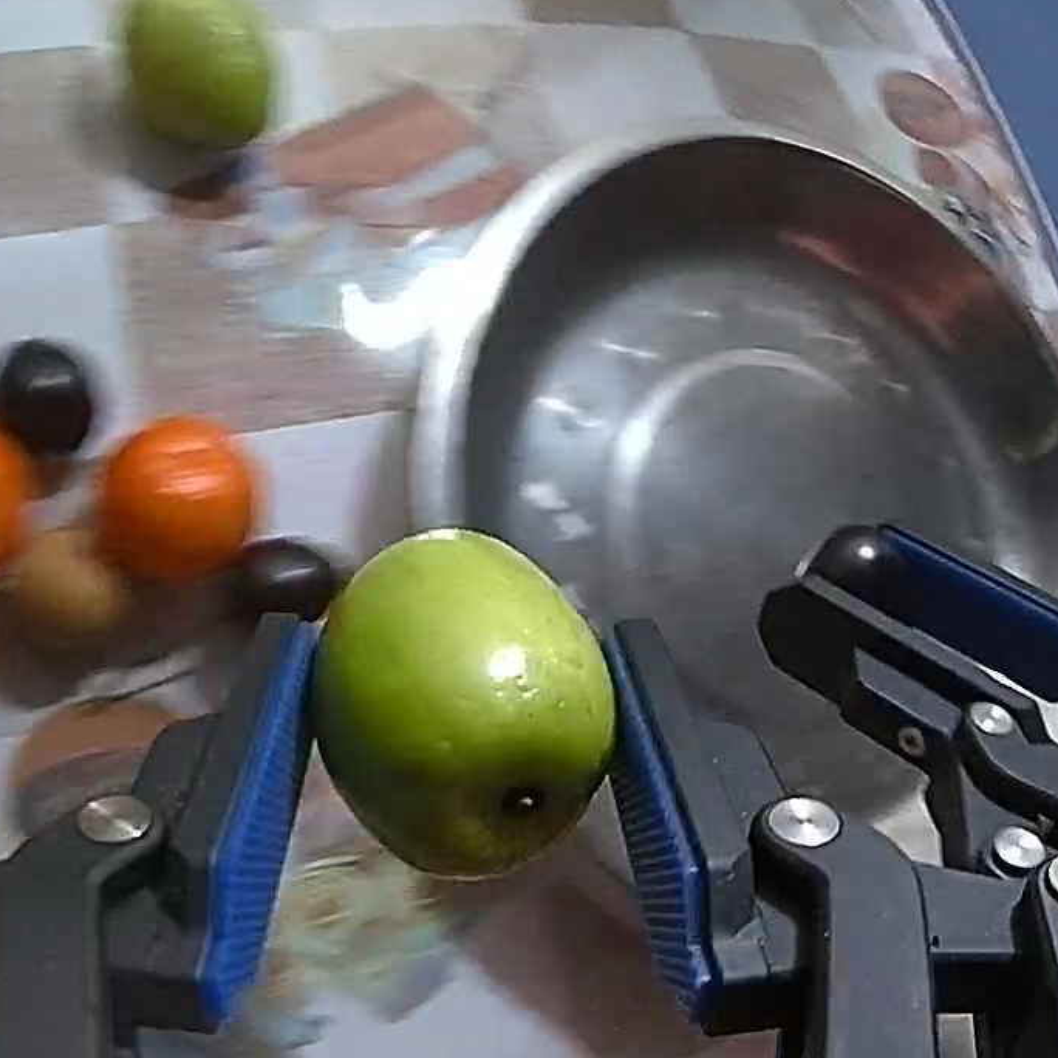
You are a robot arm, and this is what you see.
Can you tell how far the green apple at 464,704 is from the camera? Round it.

10 centimetres.

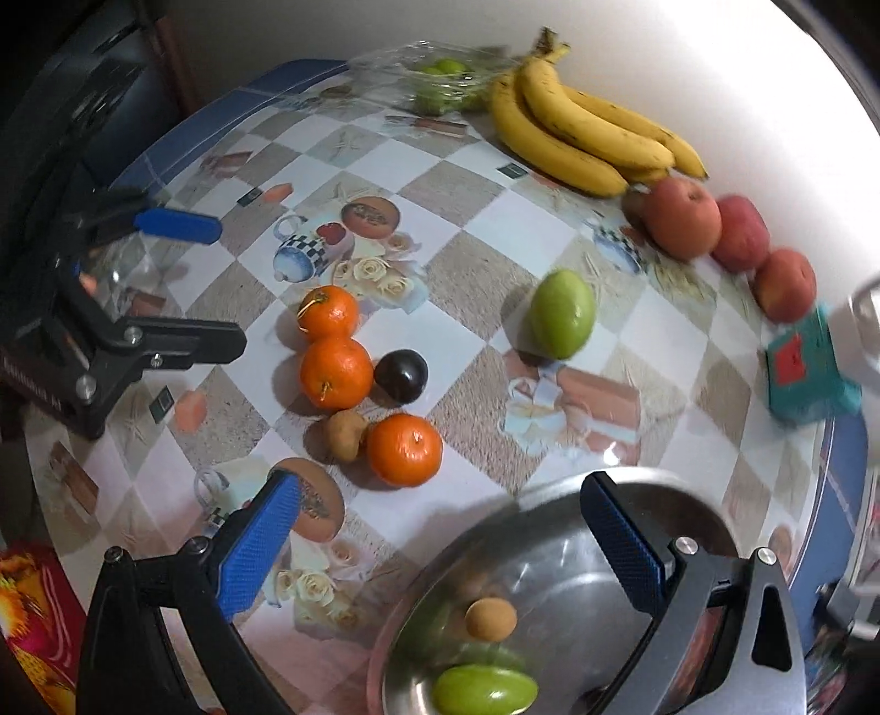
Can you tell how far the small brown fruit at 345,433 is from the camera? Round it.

16 centimetres.

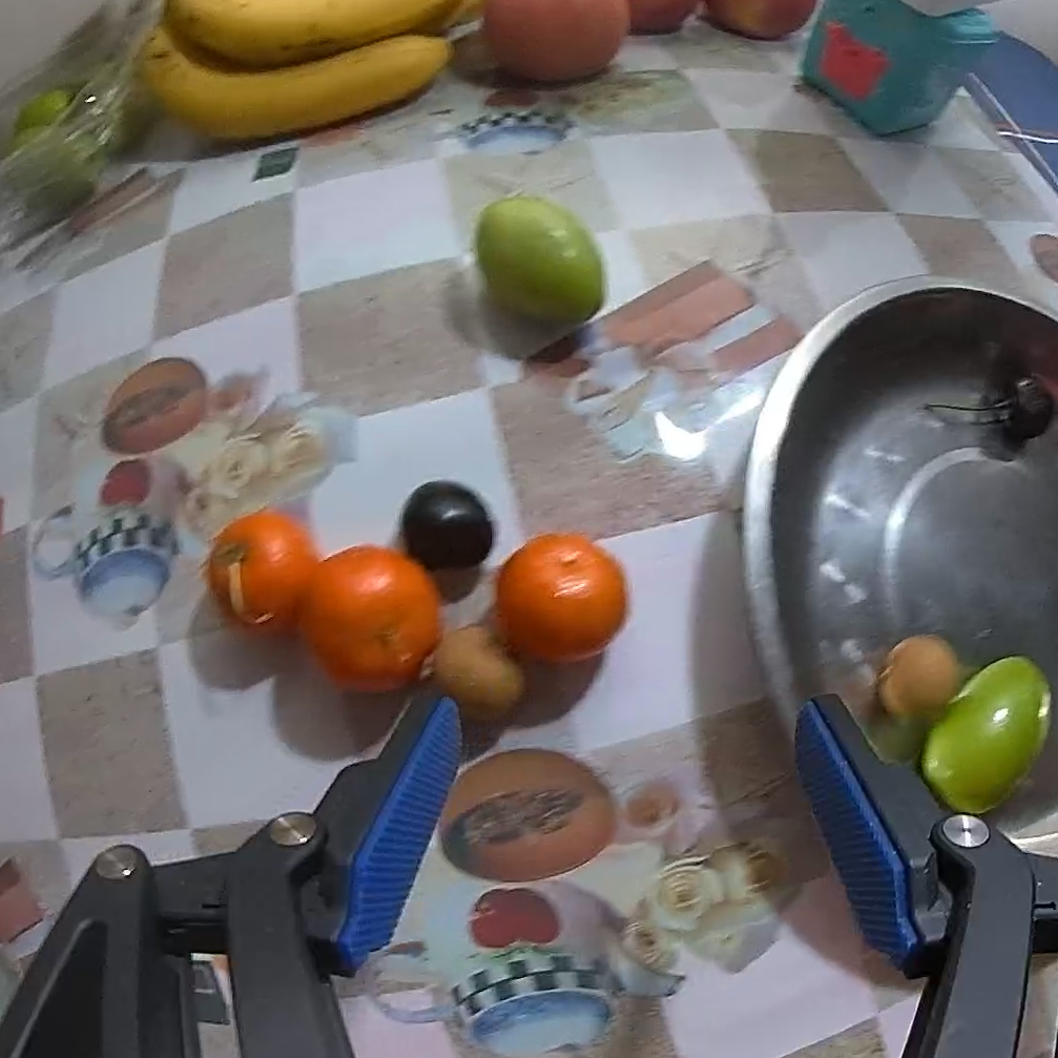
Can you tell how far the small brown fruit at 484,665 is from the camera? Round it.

17 centimetres.

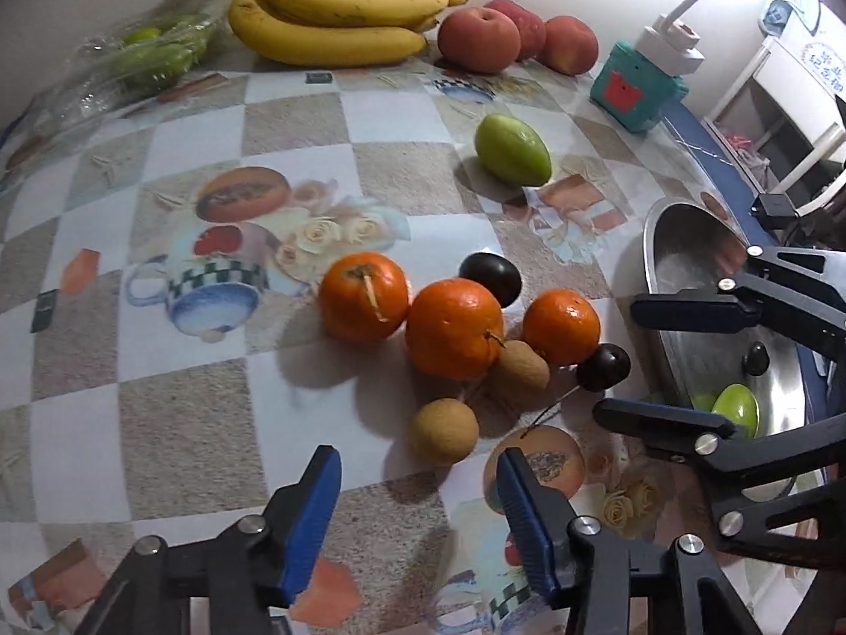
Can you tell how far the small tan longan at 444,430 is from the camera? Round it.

13 centimetres.

